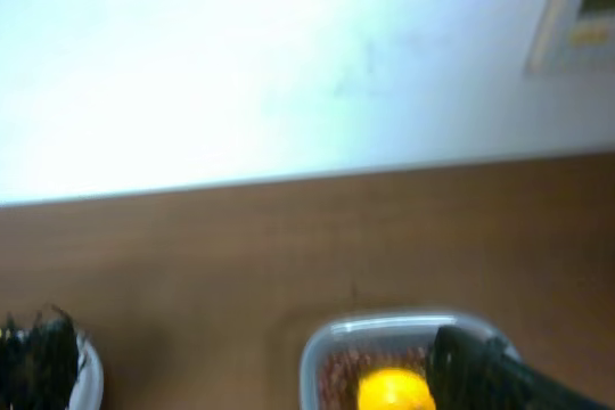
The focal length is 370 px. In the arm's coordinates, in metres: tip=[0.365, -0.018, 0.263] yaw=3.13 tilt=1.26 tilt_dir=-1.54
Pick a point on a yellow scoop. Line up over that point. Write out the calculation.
Yellow scoop: at (393, 388)
Spot straight below the gripper: below the image
Offset right in the image: about 0.074 m
Offset up in the image: about 0.065 m
Image right, in the arm's axes = (cos(yaw), sin(yaw)) = (cos(3.13), sin(3.13)) = (-1.000, 0.012)
Image up, in the arm's axes = (-sin(yaw), cos(yaw)) = (-0.012, -1.000)
Move = offset right * image right + offset up * image up = 0.074 * (-1.000, 0.012) + 0.065 * (-0.012, -1.000) = (-0.075, -0.064) m
Target = tip + move = (0.365, -0.018) + (-0.075, -0.064) = (0.290, -0.082) m
Length of the move = sqrt((-0.075)^2 + (-0.064)^2) = 0.099 m
Lined up before the move (within 0.02 m)? 0.099 >= 0.02, so no
